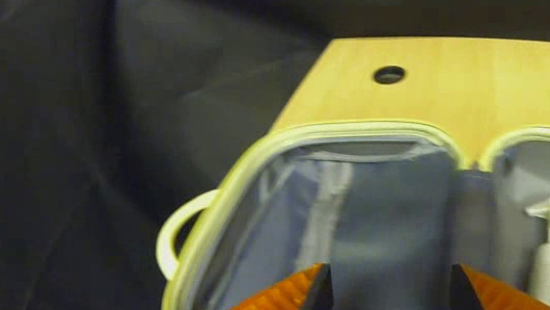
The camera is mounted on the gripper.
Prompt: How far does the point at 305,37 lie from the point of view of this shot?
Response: 64.9 cm.

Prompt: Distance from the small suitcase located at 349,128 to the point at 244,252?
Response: 15.8 cm.

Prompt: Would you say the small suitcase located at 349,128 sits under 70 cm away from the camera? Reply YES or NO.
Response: YES.

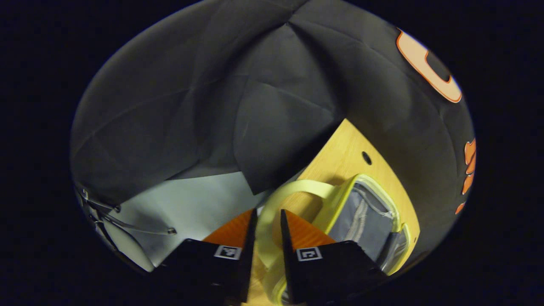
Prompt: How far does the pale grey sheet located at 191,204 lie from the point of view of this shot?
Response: 62.7 cm.

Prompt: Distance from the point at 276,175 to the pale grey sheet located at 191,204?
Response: 53.0 cm.

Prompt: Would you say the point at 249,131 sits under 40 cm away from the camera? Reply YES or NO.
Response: NO.

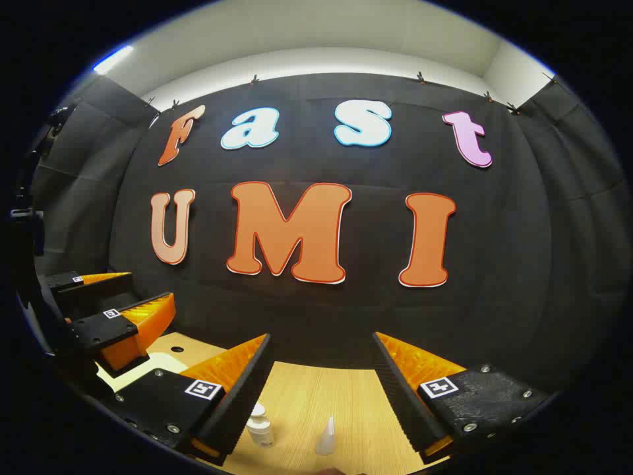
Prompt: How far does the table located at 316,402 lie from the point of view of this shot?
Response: 41.3 cm.

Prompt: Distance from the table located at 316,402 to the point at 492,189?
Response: 93.4 cm.

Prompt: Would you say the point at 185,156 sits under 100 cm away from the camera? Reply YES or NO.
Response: YES.

